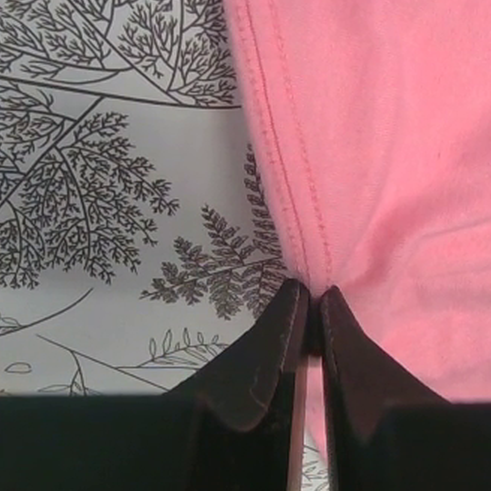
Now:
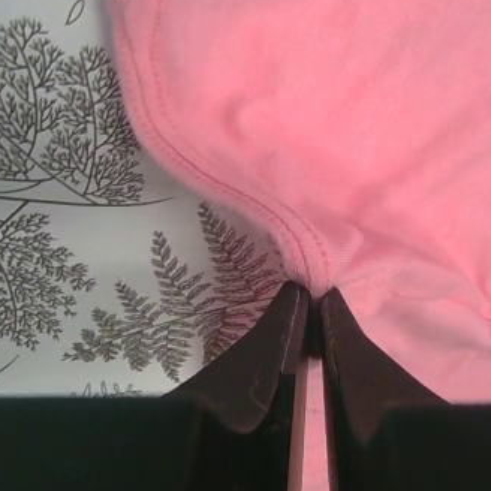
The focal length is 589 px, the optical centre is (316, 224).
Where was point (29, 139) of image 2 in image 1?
[105, 16]
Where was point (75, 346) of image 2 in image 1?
[155, 282]
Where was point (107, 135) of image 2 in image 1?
[195, 14]
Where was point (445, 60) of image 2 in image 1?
out of view
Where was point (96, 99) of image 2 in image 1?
out of view
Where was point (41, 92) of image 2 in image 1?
out of view
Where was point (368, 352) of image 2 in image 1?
on the gripper
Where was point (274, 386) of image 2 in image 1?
on the gripper
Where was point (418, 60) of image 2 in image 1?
out of view
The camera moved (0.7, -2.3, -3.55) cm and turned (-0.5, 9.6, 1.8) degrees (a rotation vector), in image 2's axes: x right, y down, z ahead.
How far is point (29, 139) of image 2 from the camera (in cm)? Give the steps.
Match in image 1: (105, 16)
Lens distortion: small
Corrected for the turn = (105, 16) rotated by (0.5, -9.6, -1.8) degrees = (-23, 2)
Parallax in y = 2 − 139 = -137 px
Pixels from centre = 2 − 224 = -222 px
Depth = (focal length × move down − pixels from centre × move ahead) / parallax = (589 × (-2.3) − (-222) × (-3.55)) / (-137) = (-1354.7 − 788.1) / (-137) = -2142.8 / (-137) = 15.6 cm
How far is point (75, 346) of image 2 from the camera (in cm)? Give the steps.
Match in image 1: (155, 282)
Lens distortion: small
Corrected for the turn = (155, 282) rotated by (0.5, -9.6, -1.8) degrees = (45, 287)
Parallax in y = 287 − 346 = -59 px
Pixels from centre = 287 − 224 = 63 px
Depth = (focal length × move down − pixels from centre × move ahead) / parallax = (589 × (-2.3) − 63 × (-3.55)) / (-59) = (-1354.7 − (-223.65)) / (-59) = -1131.05 / (-59) = 19.2 cm
